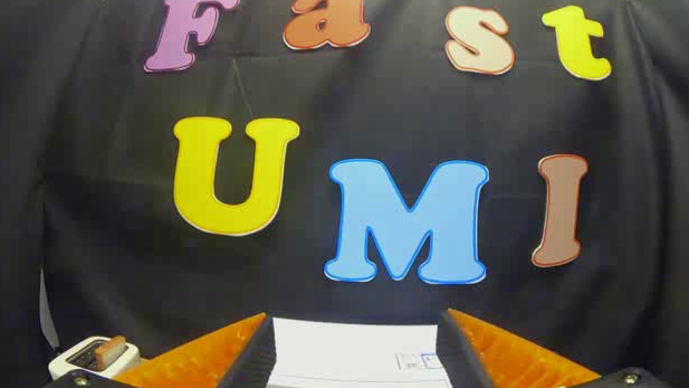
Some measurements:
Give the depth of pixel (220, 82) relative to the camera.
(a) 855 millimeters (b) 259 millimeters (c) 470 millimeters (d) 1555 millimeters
a

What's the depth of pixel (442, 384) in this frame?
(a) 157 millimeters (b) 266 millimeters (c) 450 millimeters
c

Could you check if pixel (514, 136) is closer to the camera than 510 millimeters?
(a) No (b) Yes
a

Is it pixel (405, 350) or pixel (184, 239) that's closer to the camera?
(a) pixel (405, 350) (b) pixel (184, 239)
a

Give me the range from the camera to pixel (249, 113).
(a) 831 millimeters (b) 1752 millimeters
a

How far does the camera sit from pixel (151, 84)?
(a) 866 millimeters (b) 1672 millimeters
a

